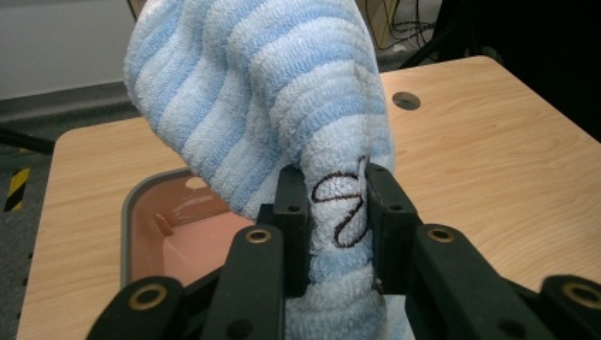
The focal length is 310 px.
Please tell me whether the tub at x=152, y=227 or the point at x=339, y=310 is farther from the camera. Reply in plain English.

Between the tub at x=152, y=227 and the point at x=339, y=310, the greater distance from the camera belongs to the tub at x=152, y=227.

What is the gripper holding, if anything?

A blue and white striped towel

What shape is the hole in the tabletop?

The hole in the tabletop is round.

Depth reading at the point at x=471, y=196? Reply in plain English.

The camera is separated from the point at x=471, y=196 by 41.3 centimeters.

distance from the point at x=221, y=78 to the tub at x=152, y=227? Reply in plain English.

The Euclidean distance from the point at x=221, y=78 to the tub at x=152, y=227 measures 27.5 centimeters.

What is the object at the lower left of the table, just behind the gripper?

It is an open pink plastic tub with a greyish rim.

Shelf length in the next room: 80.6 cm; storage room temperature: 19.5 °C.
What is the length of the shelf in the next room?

The shelf in the next room is 80.6 cm long.

